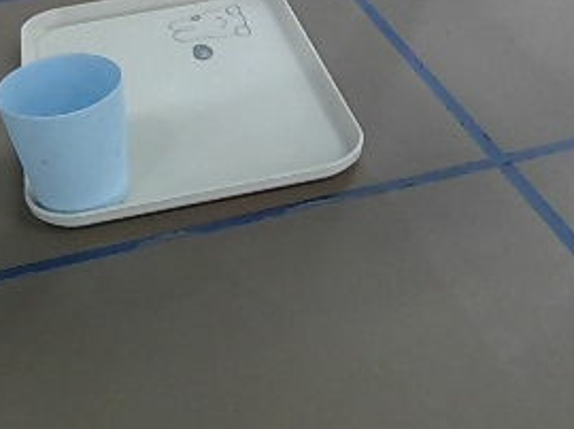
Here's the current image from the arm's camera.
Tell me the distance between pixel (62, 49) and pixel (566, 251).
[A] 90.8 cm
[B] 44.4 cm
[B]
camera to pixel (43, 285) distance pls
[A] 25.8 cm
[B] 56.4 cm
[B]
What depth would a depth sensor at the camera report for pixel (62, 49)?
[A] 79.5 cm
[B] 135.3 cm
[A]
